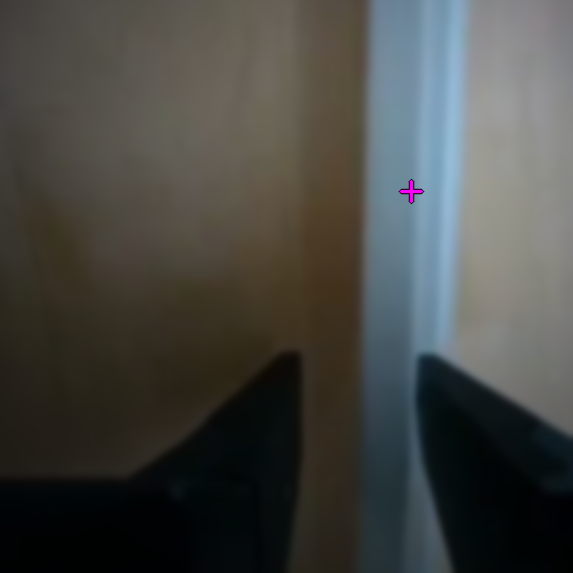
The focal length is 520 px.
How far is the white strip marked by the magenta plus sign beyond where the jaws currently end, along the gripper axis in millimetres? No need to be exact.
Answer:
~32 millimeters.
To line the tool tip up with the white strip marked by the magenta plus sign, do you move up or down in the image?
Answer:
Up.
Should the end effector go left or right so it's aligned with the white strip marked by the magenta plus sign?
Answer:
Right.
